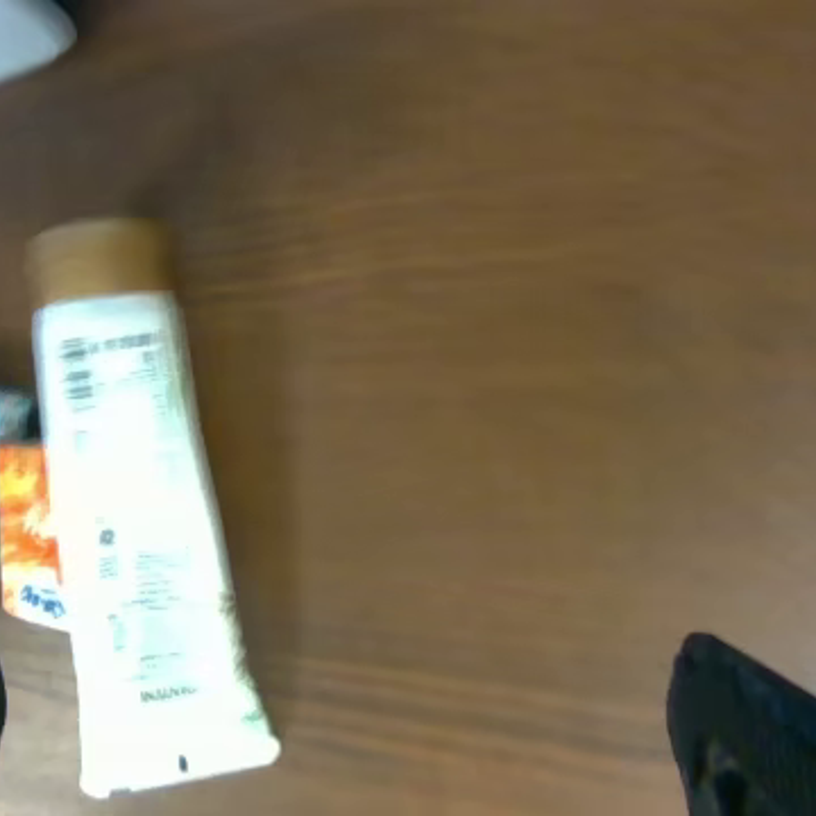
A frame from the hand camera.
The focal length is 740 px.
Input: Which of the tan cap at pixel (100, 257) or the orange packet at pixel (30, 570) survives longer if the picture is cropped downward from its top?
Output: the orange packet
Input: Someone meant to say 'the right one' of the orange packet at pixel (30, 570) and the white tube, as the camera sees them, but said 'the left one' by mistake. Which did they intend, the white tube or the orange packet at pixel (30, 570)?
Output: the white tube
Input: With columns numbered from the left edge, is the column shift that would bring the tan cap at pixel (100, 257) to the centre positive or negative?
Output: positive
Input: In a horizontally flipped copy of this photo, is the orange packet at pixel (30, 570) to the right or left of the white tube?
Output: right
